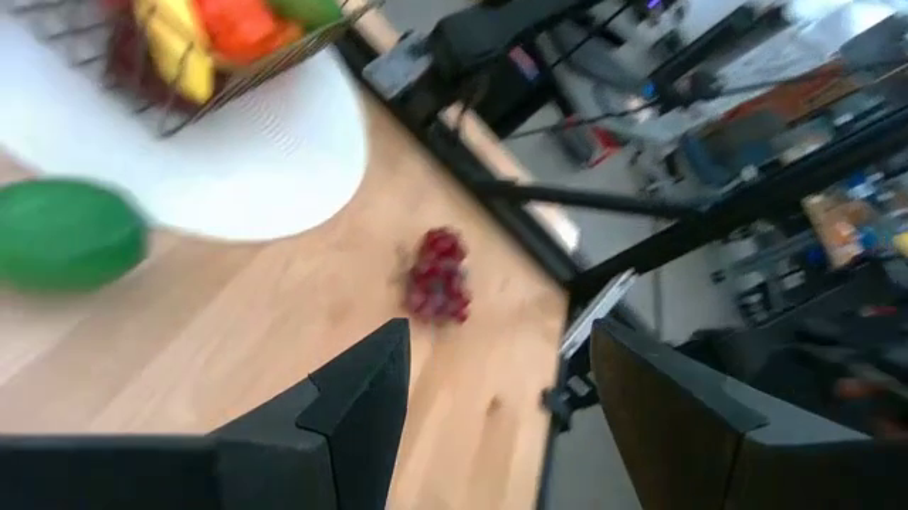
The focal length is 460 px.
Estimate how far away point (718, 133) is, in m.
4.154
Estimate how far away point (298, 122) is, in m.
0.486
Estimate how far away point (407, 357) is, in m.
0.097
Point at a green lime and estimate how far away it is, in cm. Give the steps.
Pixel: (74, 231)
Endpoints: (74, 180), (74, 289)
Size in the image = 289 - 180 = 109 px
Real size ~ 6.4 cm
Depth = focal length * real size / size in the image = 460 * 6.4 / 109 = 27.0 cm
